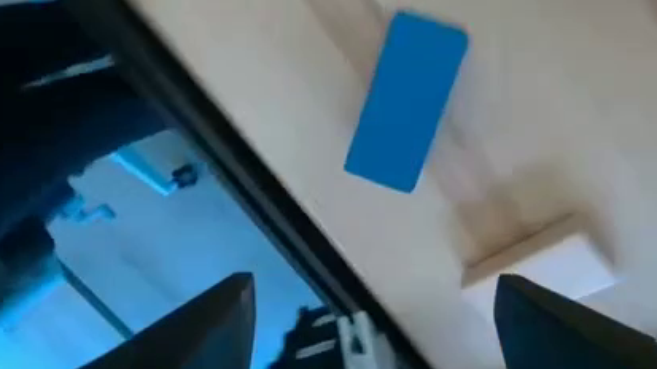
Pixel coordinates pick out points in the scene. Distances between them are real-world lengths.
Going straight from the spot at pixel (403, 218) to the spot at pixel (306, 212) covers 5.3 cm.
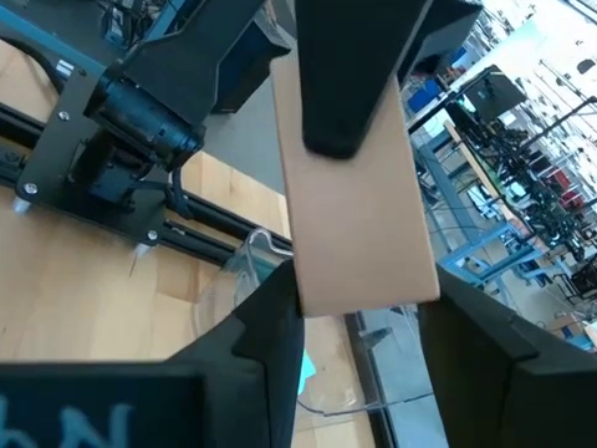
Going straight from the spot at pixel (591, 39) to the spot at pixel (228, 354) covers 472.4 cm.
